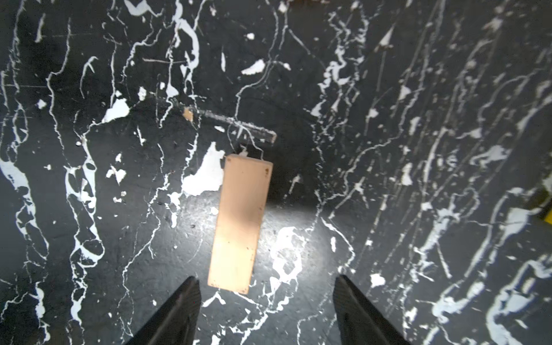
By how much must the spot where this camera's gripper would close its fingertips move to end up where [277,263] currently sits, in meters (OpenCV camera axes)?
(0.007, 0.012, 0.053)

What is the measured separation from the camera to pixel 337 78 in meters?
0.12

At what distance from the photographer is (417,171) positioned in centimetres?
13.0

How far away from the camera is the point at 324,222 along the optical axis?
14.0 centimetres

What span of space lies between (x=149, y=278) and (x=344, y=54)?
210mm

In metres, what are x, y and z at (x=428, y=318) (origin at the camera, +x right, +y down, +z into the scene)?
(0.125, 0.104, 0.150)

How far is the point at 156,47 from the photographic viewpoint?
126 millimetres

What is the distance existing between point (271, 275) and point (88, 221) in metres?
0.15

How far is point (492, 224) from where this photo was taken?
0.440 ft

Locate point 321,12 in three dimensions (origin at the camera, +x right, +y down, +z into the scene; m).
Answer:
(0.033, -0.092, 0.117)

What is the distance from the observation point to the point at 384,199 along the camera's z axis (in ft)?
0.44

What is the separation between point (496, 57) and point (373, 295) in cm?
16.6

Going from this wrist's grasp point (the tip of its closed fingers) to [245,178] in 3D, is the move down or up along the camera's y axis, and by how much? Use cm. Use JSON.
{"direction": "up", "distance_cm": 4.8}

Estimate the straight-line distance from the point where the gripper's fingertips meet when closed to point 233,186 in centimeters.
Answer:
5.6

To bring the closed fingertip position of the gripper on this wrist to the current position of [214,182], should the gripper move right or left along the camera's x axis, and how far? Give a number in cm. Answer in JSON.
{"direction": "left", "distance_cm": 3.9}

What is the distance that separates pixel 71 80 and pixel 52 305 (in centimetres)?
17.8

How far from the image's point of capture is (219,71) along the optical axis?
0.13m

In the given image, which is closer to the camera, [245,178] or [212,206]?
[245,178]

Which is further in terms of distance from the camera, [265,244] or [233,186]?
[265,244]

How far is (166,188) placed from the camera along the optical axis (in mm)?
142

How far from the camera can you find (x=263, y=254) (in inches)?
5.79

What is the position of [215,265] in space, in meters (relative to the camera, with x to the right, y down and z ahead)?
(-0.037, 0.058, 0.134)

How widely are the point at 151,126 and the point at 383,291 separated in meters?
0.20

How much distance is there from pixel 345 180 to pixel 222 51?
114 mm
